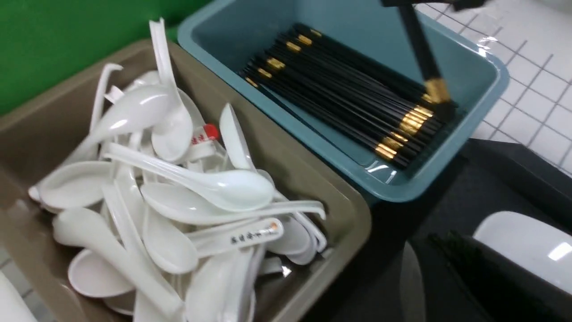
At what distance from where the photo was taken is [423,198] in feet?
1.478

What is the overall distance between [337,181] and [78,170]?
0.792 ft

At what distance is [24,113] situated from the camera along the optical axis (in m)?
0.383

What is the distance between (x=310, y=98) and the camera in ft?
1.692

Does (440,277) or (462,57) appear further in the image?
(462,57)

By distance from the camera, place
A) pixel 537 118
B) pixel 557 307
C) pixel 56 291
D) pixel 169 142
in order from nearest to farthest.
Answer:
pixel 557 307, pixel 56 291, pixel 169 142, pixel 537 118

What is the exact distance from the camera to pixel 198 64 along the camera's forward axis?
0.432m

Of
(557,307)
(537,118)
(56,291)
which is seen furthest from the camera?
(537,118)

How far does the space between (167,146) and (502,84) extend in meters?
0.351

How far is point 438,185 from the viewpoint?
460 millimetres

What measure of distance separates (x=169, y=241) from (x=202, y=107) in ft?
0.540

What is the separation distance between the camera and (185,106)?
42.3 cm

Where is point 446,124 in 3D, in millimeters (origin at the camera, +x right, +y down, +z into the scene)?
(177, -46, 452)

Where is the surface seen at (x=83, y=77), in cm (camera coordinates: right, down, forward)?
(-20.6, -9.0, 41.0)

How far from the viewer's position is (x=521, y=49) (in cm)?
58.4

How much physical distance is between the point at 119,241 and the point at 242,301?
0.397 ft

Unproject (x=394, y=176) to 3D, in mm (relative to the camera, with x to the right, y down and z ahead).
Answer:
(117, 12, 445)

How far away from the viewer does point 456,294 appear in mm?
87

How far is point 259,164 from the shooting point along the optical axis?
0.433 meters

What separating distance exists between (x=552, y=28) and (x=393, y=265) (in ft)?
1.526

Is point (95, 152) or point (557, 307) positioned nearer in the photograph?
point (557, 307)

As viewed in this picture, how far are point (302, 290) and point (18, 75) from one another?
318 millimetres
